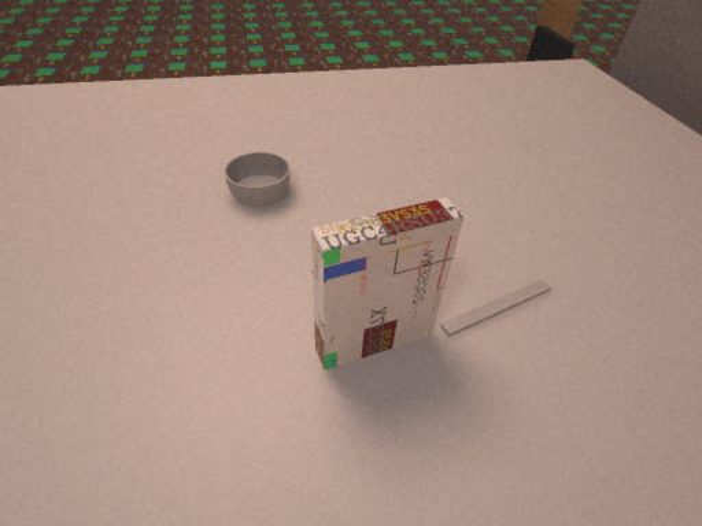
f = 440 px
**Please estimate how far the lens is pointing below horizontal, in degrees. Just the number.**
45

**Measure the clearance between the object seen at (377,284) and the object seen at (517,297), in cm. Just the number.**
1

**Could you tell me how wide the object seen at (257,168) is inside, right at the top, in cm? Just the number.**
5

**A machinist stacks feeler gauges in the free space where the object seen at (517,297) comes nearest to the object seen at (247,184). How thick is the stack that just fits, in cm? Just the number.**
18

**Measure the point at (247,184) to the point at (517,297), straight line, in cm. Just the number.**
25

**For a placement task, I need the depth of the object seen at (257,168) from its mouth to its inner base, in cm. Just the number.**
2

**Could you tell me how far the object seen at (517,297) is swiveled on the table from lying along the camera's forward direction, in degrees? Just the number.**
60

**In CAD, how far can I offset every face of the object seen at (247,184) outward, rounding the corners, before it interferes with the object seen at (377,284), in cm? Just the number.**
15

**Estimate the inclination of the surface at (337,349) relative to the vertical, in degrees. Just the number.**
0

